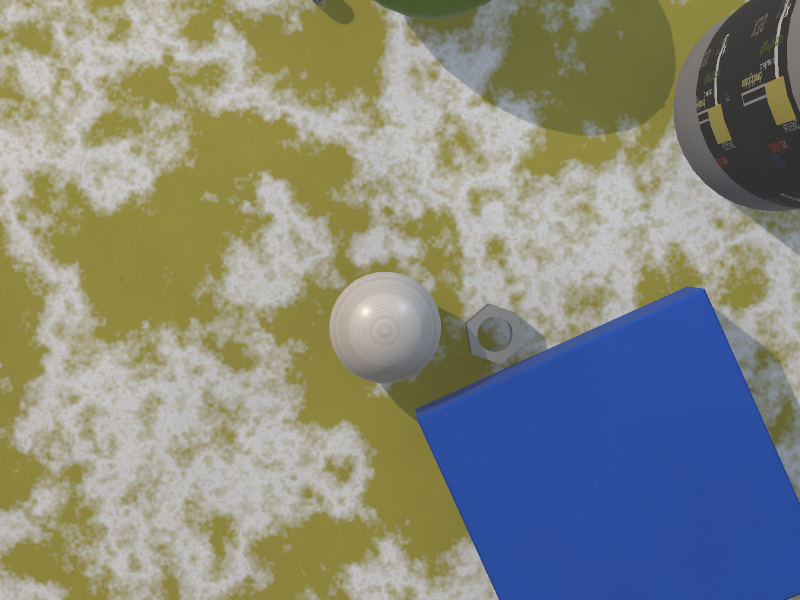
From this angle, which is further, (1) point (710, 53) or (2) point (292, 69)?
(2) point (292, 69)

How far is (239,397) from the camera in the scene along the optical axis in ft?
1.695

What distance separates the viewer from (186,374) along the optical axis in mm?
516

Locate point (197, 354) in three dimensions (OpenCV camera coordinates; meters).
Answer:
(-0.075, 0.020, 0.516)

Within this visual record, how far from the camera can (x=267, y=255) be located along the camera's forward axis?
515mm

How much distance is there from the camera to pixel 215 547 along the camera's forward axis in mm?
519

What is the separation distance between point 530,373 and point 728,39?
0.131 meters

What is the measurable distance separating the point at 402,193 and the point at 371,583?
146 millimetres

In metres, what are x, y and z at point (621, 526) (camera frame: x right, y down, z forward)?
(0.078, 0.079, 0.488)

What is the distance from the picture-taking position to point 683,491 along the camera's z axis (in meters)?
0.487

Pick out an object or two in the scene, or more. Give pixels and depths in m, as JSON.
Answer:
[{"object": "nut", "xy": [506, 349], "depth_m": 0.506}]

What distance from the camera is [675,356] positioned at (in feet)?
1.593

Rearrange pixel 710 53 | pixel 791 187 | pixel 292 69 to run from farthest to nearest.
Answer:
pixel 292 69 → pixel 710 53 → pixel 791 187

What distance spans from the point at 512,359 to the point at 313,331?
75 mm

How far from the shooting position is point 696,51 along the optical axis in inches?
19.49

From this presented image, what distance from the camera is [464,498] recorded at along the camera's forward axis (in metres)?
0.487

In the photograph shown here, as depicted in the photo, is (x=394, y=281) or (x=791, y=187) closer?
(x=791, y=187)

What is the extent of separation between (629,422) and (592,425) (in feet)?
0.043
